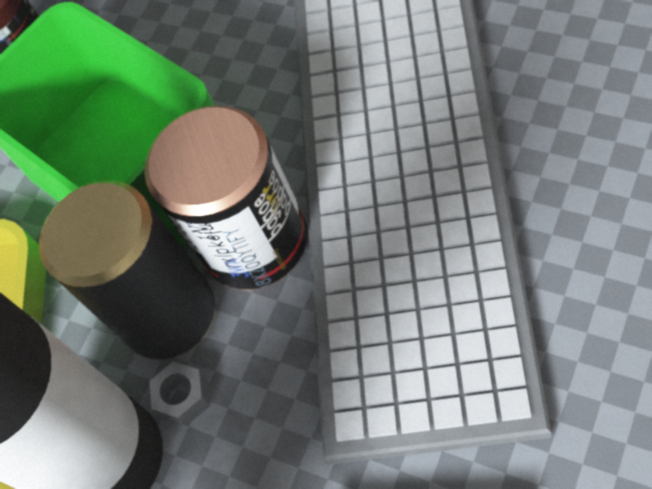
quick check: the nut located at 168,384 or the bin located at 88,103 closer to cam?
The nut sits closer.
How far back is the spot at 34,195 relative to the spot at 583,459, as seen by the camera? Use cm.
Close to 16.6 centimetres.
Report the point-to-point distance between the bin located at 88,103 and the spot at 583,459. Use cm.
43.9 centimetres
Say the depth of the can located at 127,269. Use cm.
The can located at 127,269 sits about 51.0 centimetres away.
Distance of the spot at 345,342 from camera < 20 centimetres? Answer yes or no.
No
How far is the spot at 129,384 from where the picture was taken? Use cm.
About 61.0 centimetres.
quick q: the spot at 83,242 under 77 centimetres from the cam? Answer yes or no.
Yes
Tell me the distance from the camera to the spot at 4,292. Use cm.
Roughly 65.9 centimetres.
